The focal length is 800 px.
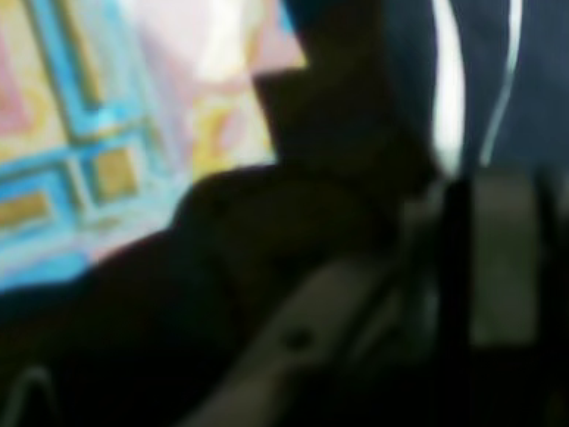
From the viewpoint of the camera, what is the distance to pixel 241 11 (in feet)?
0.396

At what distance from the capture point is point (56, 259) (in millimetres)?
115

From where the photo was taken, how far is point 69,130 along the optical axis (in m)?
0.115

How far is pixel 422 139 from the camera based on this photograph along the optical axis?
0.127 meters

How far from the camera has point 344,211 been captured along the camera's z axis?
0.422 ft

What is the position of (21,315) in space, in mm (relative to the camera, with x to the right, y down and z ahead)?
(-33, 14, 114)

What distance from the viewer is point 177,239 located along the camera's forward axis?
120 mm

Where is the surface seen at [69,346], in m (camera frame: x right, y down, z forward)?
(-0.027, 0.018, 0.116)

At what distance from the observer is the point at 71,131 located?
11.5 centimetres

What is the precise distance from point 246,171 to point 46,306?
1.27 inches

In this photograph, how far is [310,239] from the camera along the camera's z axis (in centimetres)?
12.7

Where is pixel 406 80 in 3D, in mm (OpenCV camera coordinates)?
(19, -21, 127)

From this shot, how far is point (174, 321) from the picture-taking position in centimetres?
12.1
